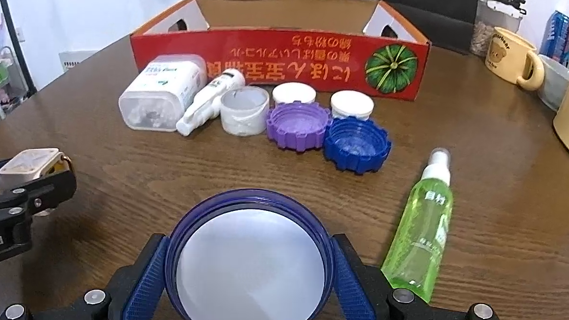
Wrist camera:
(1) If the lens is focused on the purple scalloped cap at (x=297, y=128), should I tell the photographer to turn the focus farther or nearer to sharpen the round blue-rimmed lid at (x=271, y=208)?
Solution: Nearer.
(2) Would a camera move just long enough to touch the purple scalloped cap at (x=297, y=128) be too short to touch the round blue-rimmed lid?
Solution: No.
